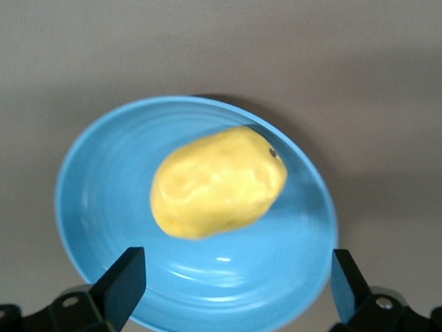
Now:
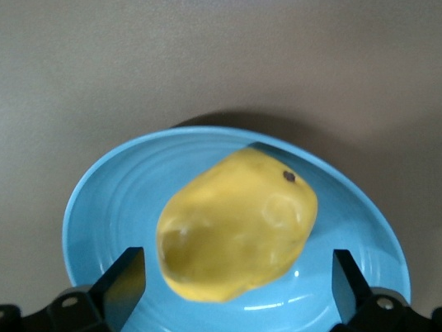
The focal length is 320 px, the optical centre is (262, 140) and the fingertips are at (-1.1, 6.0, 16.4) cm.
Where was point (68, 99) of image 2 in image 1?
[98, 51]
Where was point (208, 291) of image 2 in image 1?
[191, 226]
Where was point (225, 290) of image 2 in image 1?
[206, 226]
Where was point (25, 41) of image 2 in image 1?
out of view
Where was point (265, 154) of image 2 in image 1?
[258, 133]
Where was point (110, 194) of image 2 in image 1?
[113, 141]
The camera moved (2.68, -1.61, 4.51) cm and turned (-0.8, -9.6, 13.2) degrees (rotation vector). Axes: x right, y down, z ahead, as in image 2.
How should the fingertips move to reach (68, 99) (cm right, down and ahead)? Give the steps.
Same point in image 1: (98, 51)
Lens distortion: small
With the camera's turn undone = (98, 51) rotated by (0.8, 9.6, -13.2) degrees = (145, 84)
Disparity in x = 145 - 68 = 77 px
Pixels from centre = 145 - 262 = -117 px
Depth = (focal length × move right - pixels from centre × move ahead) / disparity = (320 × 2.68 - (-117) × 4.51) / 77 = (857.6 - (-527.67)) / 77 = 1385.27 / 77 = 18.0 cm
Right of the camera = (x - centre x) × depth / focal length = (68 - 262) × 18.0 / 320 = -10.9 cm
Down from the camera = (y - centre y) × depth / focal length = (99 - 140) × 18.0 / 320 = -2.3 cm
From the fingertips = (right, down, depth) - fingertips = (-10.9, -2.3, 18.0) - (-1.1, 6.0, 16.4) = (-9.8, -8.3, 1.6) cm
If I closed now, would that point be between the fingertips? no
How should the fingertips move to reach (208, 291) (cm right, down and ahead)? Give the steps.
Same point in image 1: (191, 226)
Lens distortion: small
With the camera's turn undone = (191, 226) rotated by (0.8, 9.6, -13.2) degrees = (266, 227)
Disparity in y = 227 - 291 = -64 px
Pixels from centre = 227 - 140 = 87 px
Depth = (focal length × move down - pixels from centre × move ahead) / disparity = (320 × (-1.61) - 87 × 4.51) / (-64) = (-515.2 - 392.37) / (-64) = -907.57 / (-64) = 14.2 cm
Right of the camera = (x - centre x) × depth / focal length = (208 - 262) × 14.2 / 320 = -2.4 cm
Down from the camera = (y - centre y) × depth / focal length = (291 - 140) × 14.2 / 320 = 6.7 cm
From the fingertips = (right, down, depth) - fingertips = (-2.4, 6.7, 14.2) - (-1.1, 6.0, 16.4) = (-1.3, 0.7, -2.2) cm
If I closed now, would that point be between the fingertips? yes
